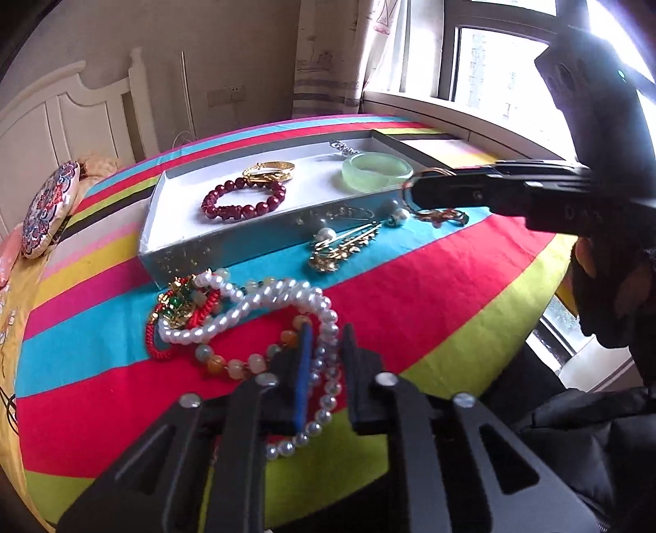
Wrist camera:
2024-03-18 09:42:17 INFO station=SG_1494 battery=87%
Q: Let me know the depth of the red-gold ornament located at column 181, row 306. [centimetres] Number only.
A: 13.3
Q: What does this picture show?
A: Two black grippers are near assorted jewellery and a shallow box on a colourful striped cloth in a room with a window.
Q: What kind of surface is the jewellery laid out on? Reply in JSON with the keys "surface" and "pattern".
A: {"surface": "cloth-covered table", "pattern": "multicoloured stripes"}
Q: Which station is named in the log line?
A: SG_1494
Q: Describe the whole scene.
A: Several pieces of jewellery, including bracelets and strings of beads, lie in and around a shallow box on a brightly striped cloth. Black gripper jaws reach in from the bottom, and another black gripper device is held in from the right. Behind them are a white headboard, a patterned cushion and a window with a curtain.
